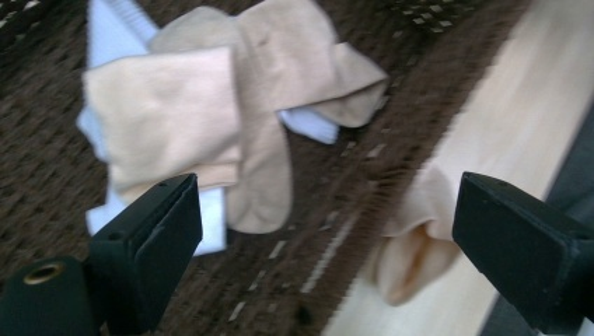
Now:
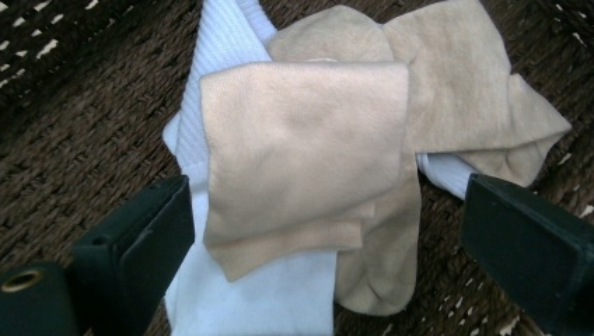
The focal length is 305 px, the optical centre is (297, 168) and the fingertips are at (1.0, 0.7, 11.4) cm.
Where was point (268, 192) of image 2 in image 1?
[150, 146]
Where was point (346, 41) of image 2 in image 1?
[204, 33]
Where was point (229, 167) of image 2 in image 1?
[115, 131]
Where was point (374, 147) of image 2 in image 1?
[215, 104]
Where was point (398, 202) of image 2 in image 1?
[269, 148]
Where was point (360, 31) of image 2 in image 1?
[215, 25]
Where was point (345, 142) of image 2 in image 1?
[196, 104]
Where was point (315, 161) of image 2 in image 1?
[179, 120]
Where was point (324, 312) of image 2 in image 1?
[216, 232]
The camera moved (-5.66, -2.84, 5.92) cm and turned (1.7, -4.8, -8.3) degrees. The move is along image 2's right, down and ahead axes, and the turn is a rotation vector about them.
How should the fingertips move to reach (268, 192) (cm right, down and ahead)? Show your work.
Match in image 1: (150, 146)
Lens distortion: small
Without the rotation = (150, 146) rotated by (-1.7, 4.8, 8.3) degrees = (184, 137)
Disparity in x = 184 - 268 = -84 px
Pixels from centre = 184 - 297 = -113 px
Depth = (focal length × move right - pixels from centre × move ahead) / disparity = (305 × (-5.66) - (-113) × 5.92) / (-84) = (-1726.3 - (-668.96)) / (-84) = -1057.34 / (-84) = 12.6 cm
Right of the camera = (x - centre x) × depth / focal length = (268 - 297) × 12.6 / 305 = -1.2 cm
Down from the camera = (y - centre y) × depth / focal length = (192 - 168) × 12.6 / 305 = 1.0 cm
From the fingertips = (right, down, depth) - fingertips = (-1.2, 1.0, 12.6) - (1.0, 0.7, 11.4) = (-2.2, 0.3, 1.2) cm
Is that point where the fingertips would close? maybe
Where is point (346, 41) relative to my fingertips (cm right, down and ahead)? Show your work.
Match in image 1: (204, 33)
Lens distortion: small
Without the rotation = (204, 33) rotated by (-1.7, 4.8, 8.3) degrees = (251, 36)
Disparity in x = 251 - 346 = -95 px
Pixels from centre = 251 - 297 = -46 px
Depth = (focal length × move right - pixels from centre × move ahead) / disparity = (305 × (-5.66) - (-46) × 5.92) / (-95) = (-1726.3 - (-272.32)) / (-95) = -1453.98 / (-95) = 15.3 cm
Right of the camera = (x - centre x) × depth / focal length = (346 - 297) × 15.3 / 305 = 2.5 cm
Down from the camera = (y - centre y) × depth / focal length = (41 - 168) × 15.3 / 305 = -6.4 cm
From the fingertips = (right, down, depth) - fingertips = (2.5, -6.4, 15.3) - (1.0, 0.7, 11.4) = (1.5, -7.1, 3.9) cm
Is that point where the fingertips would close? no
